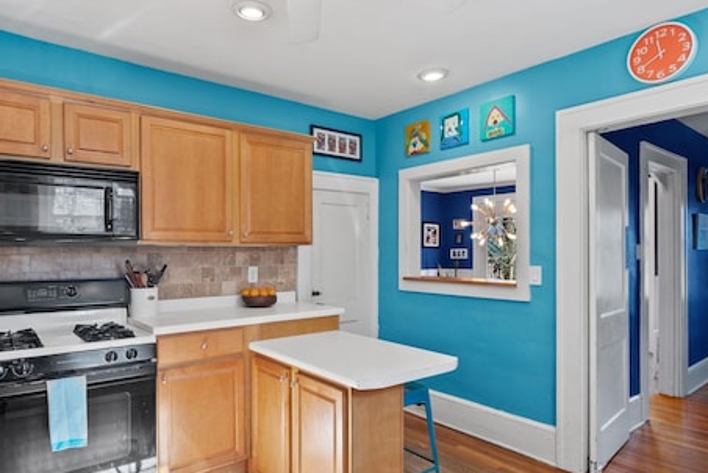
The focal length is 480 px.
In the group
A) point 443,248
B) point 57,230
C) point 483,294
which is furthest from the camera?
point 443,248

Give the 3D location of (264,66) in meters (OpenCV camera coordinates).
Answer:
(-0.59, -1.12, 3.18)

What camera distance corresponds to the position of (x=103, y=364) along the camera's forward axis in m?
2.25

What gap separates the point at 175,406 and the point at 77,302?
0.87m

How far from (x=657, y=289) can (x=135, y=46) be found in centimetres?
468

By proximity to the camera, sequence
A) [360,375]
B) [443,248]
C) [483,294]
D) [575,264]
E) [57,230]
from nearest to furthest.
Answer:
[360,375]
[57,230]
[575,264]
[483,294]
[443,248]

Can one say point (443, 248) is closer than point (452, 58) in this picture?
No

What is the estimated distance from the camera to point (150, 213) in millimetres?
2783

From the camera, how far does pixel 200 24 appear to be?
8.44 ft

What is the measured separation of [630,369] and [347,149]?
284 cm

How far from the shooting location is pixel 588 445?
2.90 metres

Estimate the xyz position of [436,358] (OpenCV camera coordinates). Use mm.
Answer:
(379, 564, 2195)

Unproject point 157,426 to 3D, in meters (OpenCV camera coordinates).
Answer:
(-1.04, 1.01, 2.45)

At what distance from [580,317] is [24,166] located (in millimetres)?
3196

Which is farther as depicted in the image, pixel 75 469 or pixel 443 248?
pixel 443 248

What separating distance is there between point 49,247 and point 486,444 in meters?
3.11

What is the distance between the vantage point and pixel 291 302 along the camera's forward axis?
3770 millimetres

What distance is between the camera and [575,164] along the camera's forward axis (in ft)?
9.76

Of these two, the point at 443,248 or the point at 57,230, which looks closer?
the point at 57,230

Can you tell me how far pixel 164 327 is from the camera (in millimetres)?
2498

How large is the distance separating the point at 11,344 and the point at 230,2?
6.30 feet

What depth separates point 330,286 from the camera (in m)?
4.10

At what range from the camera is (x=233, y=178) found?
314 cm
